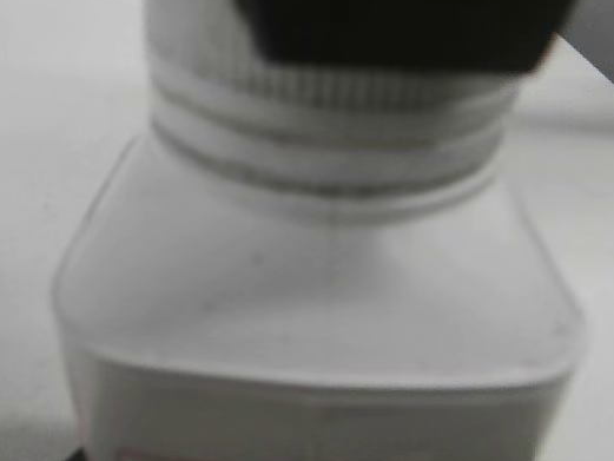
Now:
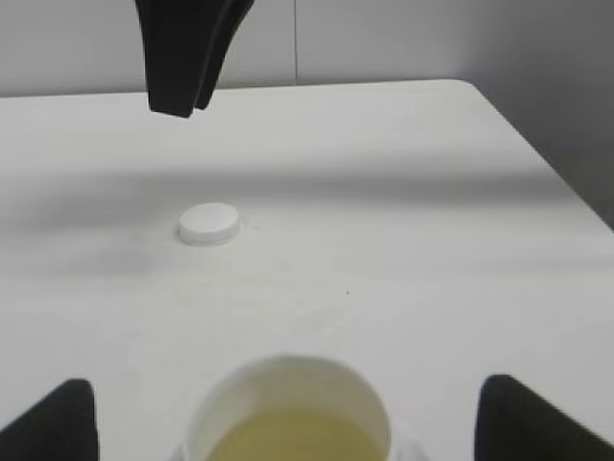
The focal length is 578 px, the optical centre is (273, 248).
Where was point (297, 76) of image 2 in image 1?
out of view
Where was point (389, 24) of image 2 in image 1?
out of view
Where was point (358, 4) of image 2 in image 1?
out of view
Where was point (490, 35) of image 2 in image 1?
out of view
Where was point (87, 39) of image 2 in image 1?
out of view
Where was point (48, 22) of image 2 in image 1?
out of view
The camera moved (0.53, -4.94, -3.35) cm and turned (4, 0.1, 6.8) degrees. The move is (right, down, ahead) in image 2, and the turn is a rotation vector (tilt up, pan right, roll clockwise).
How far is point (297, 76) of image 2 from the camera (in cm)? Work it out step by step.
Match in image 1: out of view, so can't triangulate
Depth by eye ~ 62.9 cm
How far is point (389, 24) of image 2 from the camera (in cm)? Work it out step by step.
Match in image 1: out of view, so can't triangulate
Depth by eye ~ 59.8 cm
